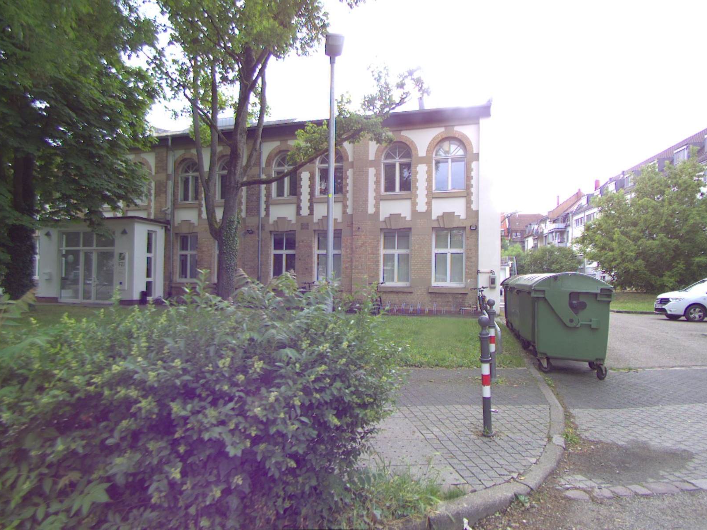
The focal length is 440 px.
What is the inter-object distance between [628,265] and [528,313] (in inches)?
895

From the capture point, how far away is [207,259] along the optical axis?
65.5 ft

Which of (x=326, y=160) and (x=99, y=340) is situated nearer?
(x=326, y=160)

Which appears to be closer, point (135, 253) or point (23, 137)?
point (23, 137)

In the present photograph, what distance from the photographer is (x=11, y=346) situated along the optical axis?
6.80 meters

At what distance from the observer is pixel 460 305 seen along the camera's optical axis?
56.1 feet

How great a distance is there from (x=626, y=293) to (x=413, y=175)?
56.0 feet

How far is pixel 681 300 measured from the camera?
1641cm

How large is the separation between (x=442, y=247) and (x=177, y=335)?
1195 centimetres

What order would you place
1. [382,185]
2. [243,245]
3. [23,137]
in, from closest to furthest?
1. [23,137]
2. [243,245]
3. [382,185]

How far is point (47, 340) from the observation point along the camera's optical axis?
7.63 metres

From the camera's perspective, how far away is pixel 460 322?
10959 millimetres

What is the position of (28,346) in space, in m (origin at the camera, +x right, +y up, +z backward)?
(-5.23, -1.26, -6.71)

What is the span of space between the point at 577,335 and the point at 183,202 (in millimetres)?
18307

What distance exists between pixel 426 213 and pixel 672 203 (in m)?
16.8

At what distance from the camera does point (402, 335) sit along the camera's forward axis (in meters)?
8.62

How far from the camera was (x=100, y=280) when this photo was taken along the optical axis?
21.5 meters

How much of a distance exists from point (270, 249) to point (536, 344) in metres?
14.5

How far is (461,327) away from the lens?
32.2 ft

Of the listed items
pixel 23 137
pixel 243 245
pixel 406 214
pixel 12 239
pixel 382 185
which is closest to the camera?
pixel 23 137

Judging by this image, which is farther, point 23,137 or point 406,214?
point 406,214

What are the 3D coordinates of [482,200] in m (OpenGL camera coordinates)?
(4.88, 2.36, -16.91)

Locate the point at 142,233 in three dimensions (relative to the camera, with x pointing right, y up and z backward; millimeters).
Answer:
(-9557, 1360, -19166)
